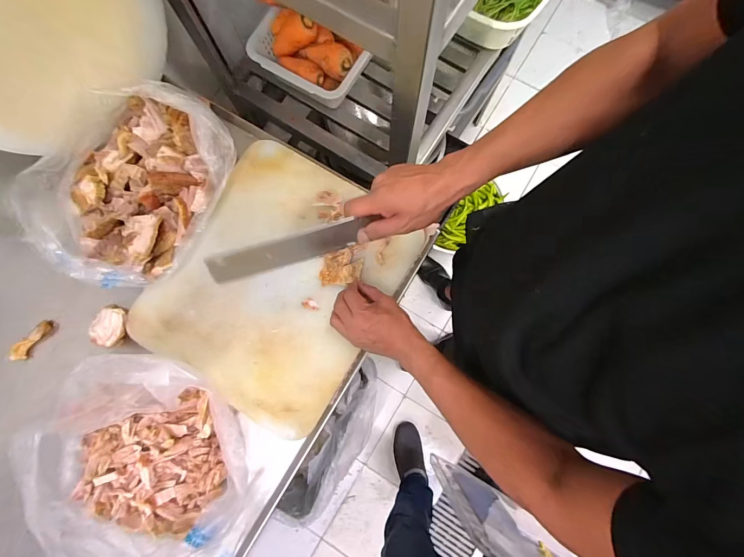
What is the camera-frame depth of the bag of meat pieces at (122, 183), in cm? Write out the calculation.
Edges: (51, 263), (218, 117)
Physical size across the line of sight: about 34.8 cm
Size in the image = sqrt((218 - 51)^2 + (263 - 117)^2) = 222 px
Focal length: about 330 px
Depth = focal length * physical size / size in the image = 330 * 34.8 / 222 = 51.7 cm
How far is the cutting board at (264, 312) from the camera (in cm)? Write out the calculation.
Edges: (349, 183), (216, 388)
Physical size across the line of sight: about 39.0 cm
Size in the image = sqrt((349 - 216)^2 + (388 - 183)^2) = 244 px
Depth = focal length * physical size / size in the image = 330 * 39.0 / 244 = 52.7 cm
